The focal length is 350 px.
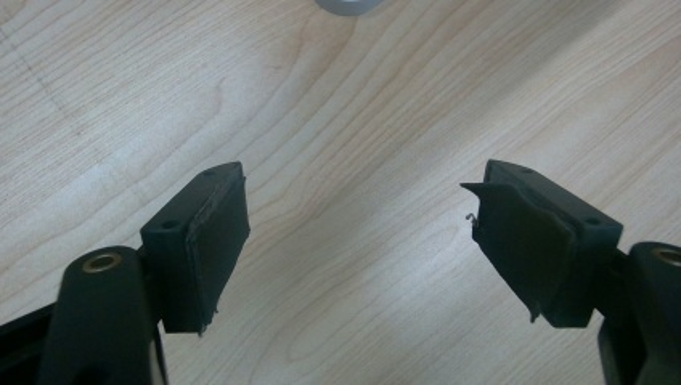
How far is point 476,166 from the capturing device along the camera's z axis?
0.183 meters

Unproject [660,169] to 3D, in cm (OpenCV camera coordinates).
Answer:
(17.7, -1.3, 19.1)

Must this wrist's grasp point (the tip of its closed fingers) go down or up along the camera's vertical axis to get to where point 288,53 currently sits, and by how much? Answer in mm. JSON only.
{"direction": "up", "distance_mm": 68}

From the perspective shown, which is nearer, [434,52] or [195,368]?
[195,368]

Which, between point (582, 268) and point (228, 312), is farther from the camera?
point (228, 312)

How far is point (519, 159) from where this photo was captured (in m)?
0.185

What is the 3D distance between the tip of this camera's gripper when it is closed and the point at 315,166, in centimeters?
7.1

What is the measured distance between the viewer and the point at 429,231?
0.177 meters

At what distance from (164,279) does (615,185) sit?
22.0 centimetres

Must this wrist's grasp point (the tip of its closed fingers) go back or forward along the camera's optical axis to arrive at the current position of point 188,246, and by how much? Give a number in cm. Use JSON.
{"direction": "back", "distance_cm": 3.6}

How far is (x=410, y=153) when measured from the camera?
0.593 ft

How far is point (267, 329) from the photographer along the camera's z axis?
0.166 metres

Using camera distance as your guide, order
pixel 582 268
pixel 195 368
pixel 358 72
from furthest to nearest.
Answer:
pixel 358 72, pixel 195 368, pixel 582 268

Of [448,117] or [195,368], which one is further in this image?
[448,117]

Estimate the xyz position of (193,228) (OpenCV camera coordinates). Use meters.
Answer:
(-0.031, 0.008, 0.074)

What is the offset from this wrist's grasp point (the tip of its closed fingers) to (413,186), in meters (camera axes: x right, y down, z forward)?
(0.033, 0.002, 0.071)

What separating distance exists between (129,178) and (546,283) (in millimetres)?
177

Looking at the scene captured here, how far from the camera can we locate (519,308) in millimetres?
176

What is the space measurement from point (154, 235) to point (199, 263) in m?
0.011

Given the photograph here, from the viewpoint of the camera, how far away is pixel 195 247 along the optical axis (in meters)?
0.074

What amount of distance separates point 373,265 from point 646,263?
118mm

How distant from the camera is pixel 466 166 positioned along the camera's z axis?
0.182 m

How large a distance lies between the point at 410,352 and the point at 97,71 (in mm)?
209

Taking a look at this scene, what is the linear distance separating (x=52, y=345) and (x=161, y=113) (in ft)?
0.474

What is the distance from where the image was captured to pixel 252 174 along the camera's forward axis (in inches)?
6.83

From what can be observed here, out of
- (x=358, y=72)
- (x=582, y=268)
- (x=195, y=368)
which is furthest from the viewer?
(x=358, y=72)

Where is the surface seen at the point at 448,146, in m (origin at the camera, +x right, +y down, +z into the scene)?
(0.057, -0.024, 0.183)
